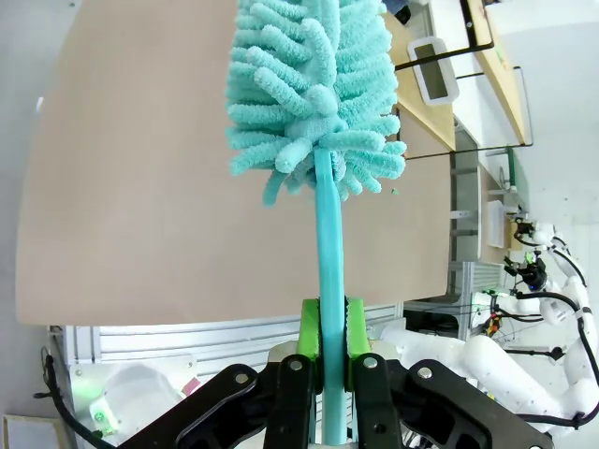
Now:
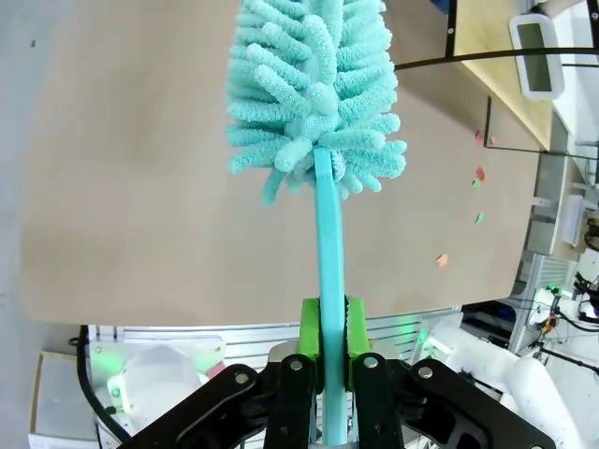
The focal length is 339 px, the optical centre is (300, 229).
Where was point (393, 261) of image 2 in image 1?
hidden
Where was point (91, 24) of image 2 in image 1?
[80, 57]
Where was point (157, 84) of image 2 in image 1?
[135, 110]
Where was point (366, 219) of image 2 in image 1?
[308, 223]
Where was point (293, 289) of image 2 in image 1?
[256, 287]
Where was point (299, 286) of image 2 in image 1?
[260, 284]
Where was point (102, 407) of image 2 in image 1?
[89, 431]
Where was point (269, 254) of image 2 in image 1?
[232, 255]
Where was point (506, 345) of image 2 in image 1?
hidden
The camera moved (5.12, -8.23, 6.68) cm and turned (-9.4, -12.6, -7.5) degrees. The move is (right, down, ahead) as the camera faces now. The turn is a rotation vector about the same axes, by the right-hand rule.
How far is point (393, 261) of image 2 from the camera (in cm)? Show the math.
Match in image 1: hidden, so can't triangulate
Depth by eye: about 57.3 cm
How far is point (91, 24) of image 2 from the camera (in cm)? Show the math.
Match in image 1: (80, 57)
Lens distortion: too large to triangulate
Depth by eye: about 26.0 cm
